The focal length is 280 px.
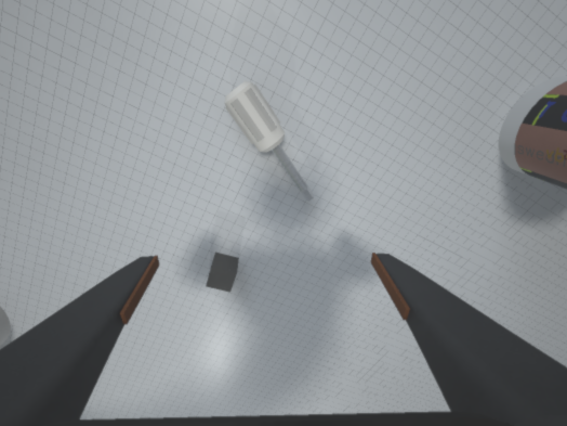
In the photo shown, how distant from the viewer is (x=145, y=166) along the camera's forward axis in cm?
20.7

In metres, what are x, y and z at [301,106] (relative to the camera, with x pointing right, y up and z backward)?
(0.012, 0.075, -0.198)

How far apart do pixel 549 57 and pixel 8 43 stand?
1.150 feet

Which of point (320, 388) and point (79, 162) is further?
point (320, 388)

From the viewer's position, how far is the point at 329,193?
0.751 feet

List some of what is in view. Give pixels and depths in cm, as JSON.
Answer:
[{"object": "block", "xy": [223, 272], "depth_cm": 22.9}, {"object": "screwdriver", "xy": [262, 128], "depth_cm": 18.0}]

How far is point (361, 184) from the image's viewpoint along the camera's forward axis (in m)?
0.23

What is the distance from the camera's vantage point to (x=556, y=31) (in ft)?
0.63

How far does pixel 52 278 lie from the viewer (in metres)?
0.24

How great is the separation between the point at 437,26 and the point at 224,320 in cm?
29.2

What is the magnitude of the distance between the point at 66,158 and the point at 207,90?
117mm

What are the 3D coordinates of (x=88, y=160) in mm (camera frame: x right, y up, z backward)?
(-145, 39, -202)

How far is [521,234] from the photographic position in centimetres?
26.1

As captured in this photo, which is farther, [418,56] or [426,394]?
[426,394]

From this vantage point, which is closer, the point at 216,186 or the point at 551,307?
the point at 216,186

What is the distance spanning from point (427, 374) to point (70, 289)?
0.40 metres

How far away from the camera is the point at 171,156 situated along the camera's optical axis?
0.675ft

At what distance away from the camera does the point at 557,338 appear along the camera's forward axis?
0.33 metres
